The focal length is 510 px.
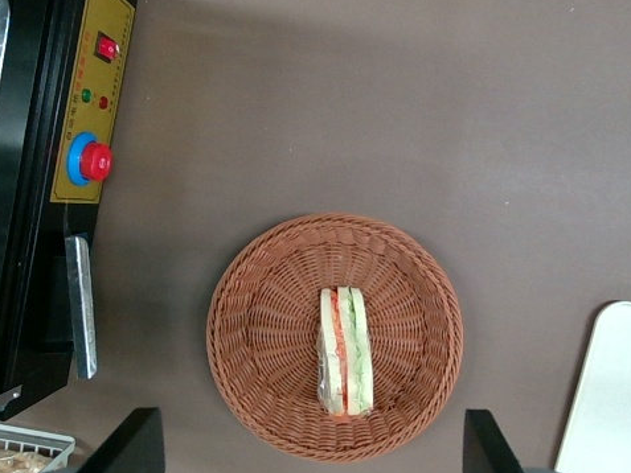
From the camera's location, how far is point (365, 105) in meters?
0.611

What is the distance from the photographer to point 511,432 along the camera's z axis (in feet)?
2.048

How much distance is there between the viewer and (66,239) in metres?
0.538

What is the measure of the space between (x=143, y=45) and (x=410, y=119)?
0.329 m

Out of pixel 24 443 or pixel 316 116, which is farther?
pixel 24 443

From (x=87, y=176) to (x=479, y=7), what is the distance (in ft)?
1.567

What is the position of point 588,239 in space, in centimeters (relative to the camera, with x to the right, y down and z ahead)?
(33.0, 0.4, 59.5)

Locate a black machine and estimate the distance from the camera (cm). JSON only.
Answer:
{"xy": [8, 180], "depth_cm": 51.7}

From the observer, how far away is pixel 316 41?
611 mm

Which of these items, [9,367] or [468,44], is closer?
[9,367]

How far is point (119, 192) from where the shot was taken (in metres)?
0.650

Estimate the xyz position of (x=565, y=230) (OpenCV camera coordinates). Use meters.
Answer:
(0.302, -0.007, 0.597)

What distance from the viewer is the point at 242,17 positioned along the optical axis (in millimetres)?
618

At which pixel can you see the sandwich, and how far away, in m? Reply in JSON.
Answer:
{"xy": [347, 352], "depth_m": 0.549}

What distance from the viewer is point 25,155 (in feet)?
1.700

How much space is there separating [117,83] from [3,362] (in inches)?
12.76

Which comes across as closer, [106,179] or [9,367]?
[9,367]

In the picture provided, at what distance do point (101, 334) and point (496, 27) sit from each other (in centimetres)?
61.3

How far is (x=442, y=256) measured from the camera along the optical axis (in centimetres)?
61.6
